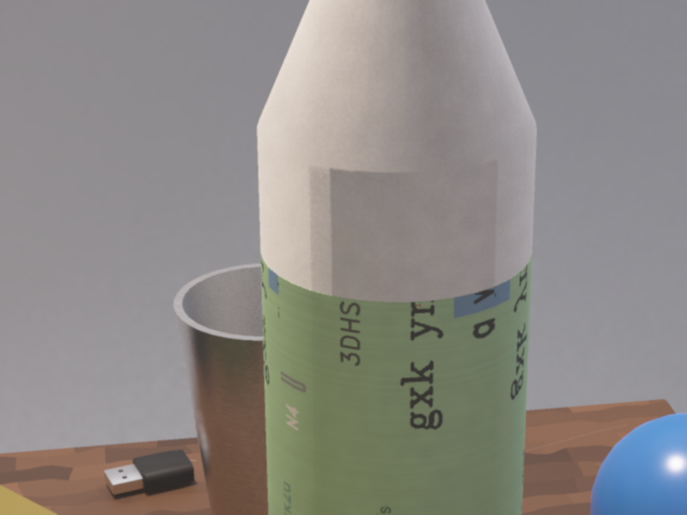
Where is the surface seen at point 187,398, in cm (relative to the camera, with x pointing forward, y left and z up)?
(206.0, 19.5, -17.6)

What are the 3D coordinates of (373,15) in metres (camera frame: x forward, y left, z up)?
(0.416, -0.007, 0.061)

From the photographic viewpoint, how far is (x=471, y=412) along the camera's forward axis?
1.469 feet

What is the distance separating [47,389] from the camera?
2.086 metres

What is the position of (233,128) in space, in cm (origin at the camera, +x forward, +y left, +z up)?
(303.2, 20.3, 23.8)

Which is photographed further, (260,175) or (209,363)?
(209,363)

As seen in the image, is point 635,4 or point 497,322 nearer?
point 497,322

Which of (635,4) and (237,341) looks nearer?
(237,341)

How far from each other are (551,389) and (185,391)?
460 mm

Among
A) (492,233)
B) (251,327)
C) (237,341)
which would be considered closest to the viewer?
(492,233)

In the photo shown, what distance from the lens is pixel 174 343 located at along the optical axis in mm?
2204

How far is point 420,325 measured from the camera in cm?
43.2

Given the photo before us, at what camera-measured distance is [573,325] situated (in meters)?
2.245

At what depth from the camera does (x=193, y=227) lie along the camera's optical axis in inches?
101.72

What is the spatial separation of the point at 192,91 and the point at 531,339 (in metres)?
1.251

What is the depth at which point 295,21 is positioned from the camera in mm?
3721

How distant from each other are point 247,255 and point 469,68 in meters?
2.068

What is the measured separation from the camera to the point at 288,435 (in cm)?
46.2

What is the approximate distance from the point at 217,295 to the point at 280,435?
0.149m

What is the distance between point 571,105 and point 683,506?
8.758ft

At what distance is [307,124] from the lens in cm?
42.4

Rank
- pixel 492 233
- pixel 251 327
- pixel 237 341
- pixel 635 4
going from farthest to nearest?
pixel 635 4, pixel 251 327, pixel 237 341, pixel 492 233

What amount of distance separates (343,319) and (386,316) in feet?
0.039
